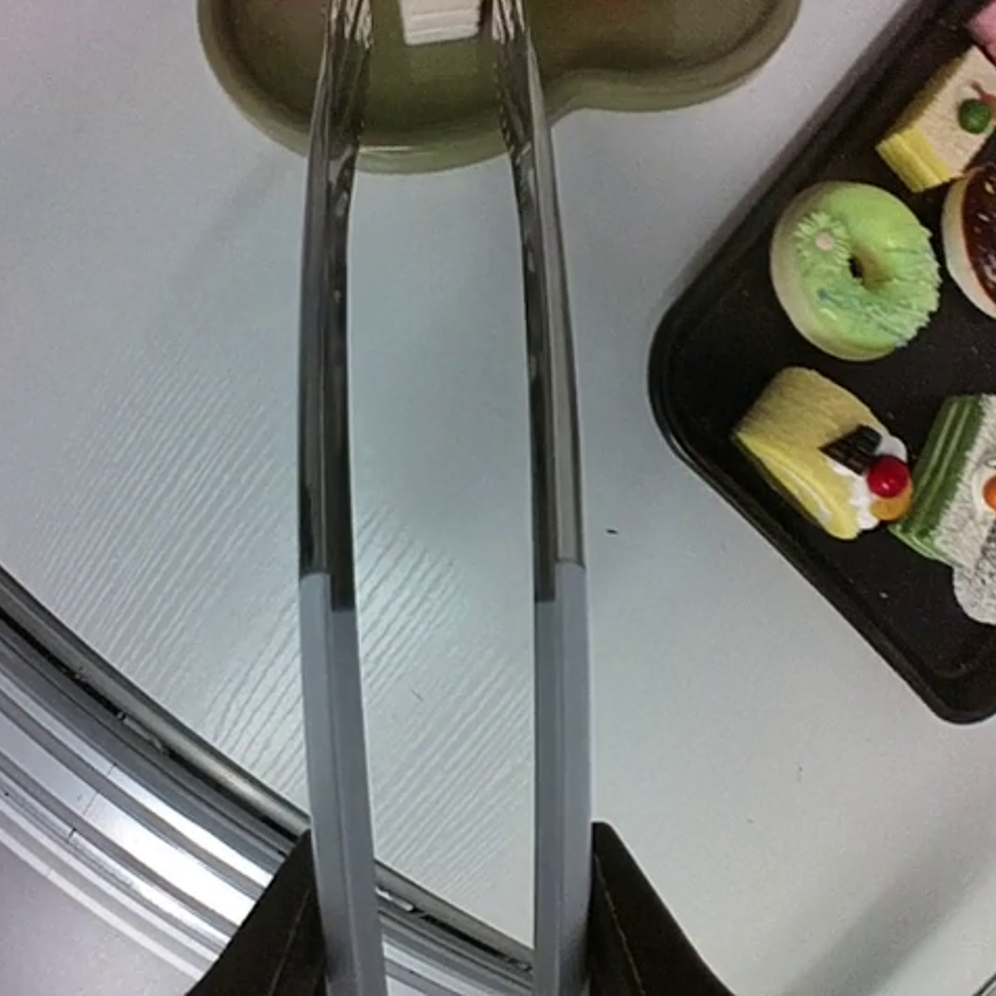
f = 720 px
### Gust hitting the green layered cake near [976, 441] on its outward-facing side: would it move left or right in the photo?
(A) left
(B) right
(A)

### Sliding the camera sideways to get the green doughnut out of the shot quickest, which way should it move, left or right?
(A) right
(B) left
(B)

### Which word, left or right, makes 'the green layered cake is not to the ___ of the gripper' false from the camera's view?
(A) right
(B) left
(A)

